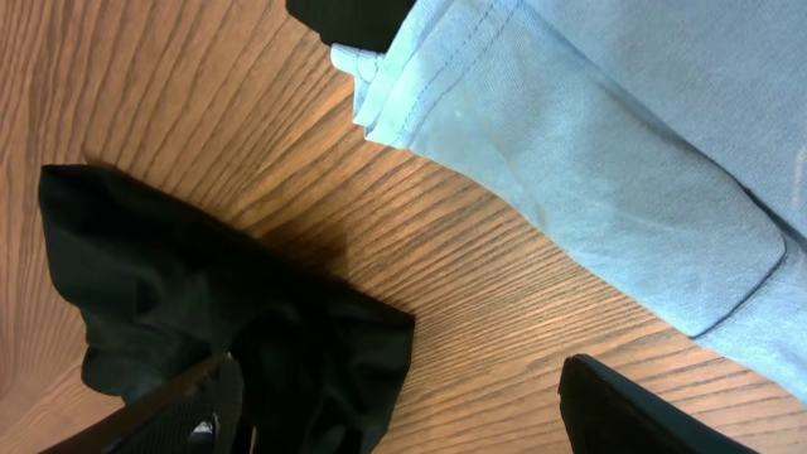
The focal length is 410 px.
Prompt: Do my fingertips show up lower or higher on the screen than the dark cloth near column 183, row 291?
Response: Lower.

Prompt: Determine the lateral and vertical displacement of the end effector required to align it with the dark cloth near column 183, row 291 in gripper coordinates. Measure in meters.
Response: Left 0.122 m, down 0.057 m.

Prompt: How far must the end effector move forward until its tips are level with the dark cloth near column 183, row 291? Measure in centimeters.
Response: 11.9 cm.

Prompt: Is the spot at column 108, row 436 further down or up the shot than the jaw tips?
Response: Down.

